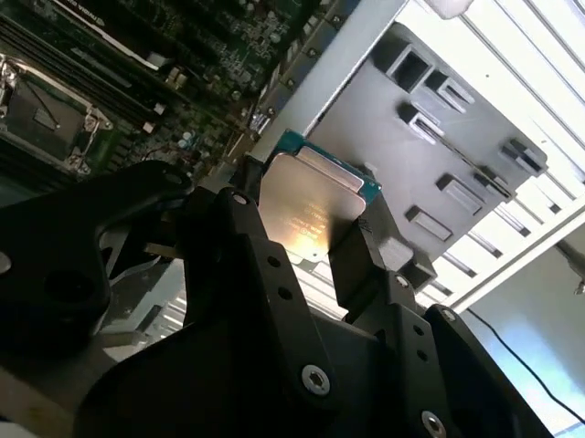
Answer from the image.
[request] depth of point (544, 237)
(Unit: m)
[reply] 0.43
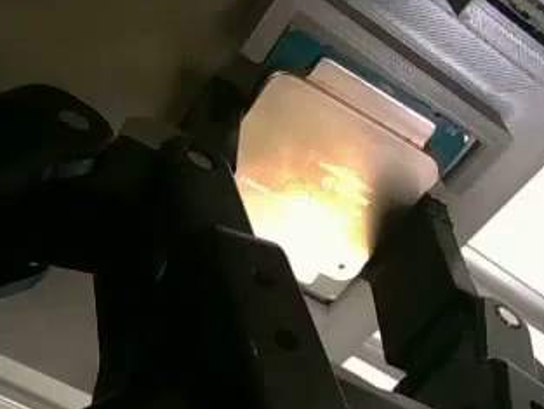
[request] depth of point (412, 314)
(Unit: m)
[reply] 0.13
